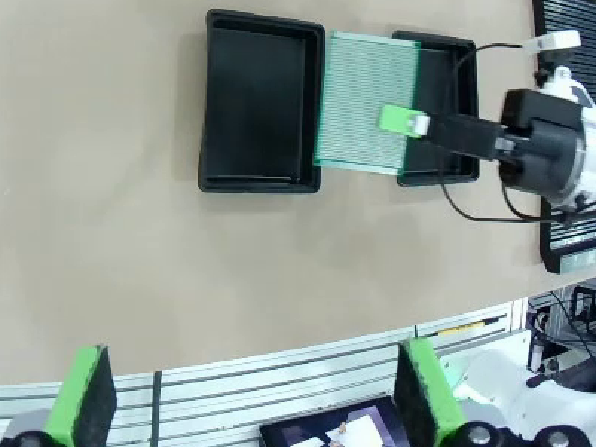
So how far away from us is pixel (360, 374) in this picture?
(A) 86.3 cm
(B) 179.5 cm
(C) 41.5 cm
(A)

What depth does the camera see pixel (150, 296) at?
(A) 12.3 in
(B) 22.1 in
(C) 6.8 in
(B)

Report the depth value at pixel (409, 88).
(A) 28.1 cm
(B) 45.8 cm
(B)

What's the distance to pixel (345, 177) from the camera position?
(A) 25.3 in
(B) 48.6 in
(A)

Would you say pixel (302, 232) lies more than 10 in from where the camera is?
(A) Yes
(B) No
(A)

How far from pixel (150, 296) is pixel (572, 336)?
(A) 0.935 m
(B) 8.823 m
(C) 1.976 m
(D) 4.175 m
(C)

